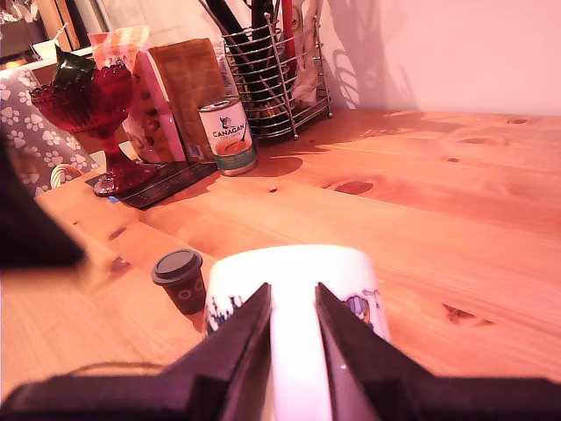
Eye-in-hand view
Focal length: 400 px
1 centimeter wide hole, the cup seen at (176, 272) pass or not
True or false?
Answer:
false
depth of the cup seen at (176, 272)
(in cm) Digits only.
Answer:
27.4
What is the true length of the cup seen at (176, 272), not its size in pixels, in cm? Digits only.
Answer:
4.6
